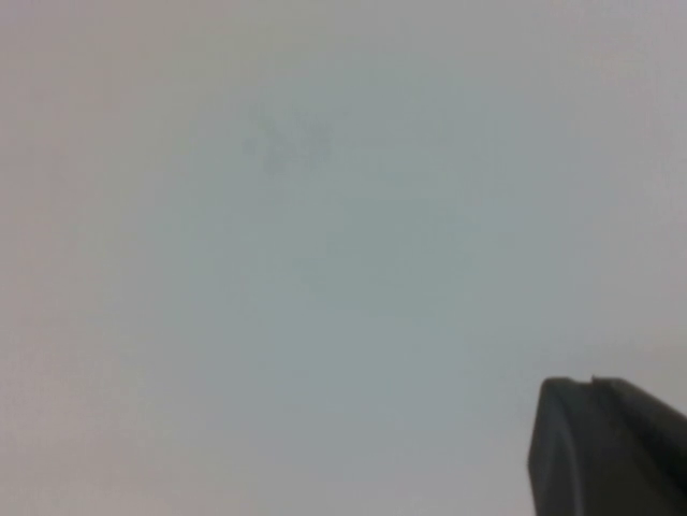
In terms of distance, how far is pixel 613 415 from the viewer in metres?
0.096

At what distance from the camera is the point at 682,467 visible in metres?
0.086
